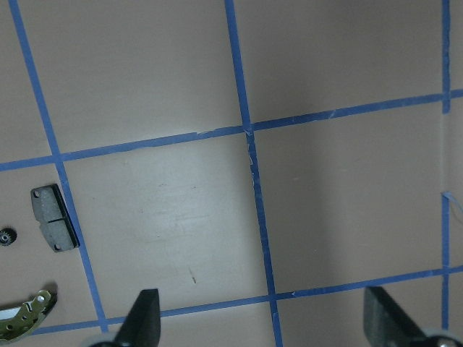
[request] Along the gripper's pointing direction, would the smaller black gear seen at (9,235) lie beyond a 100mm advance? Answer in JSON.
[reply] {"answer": true}
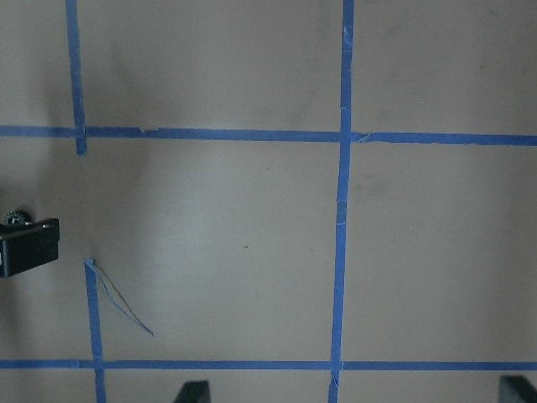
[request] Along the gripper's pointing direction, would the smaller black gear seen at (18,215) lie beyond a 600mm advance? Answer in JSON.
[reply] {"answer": false}
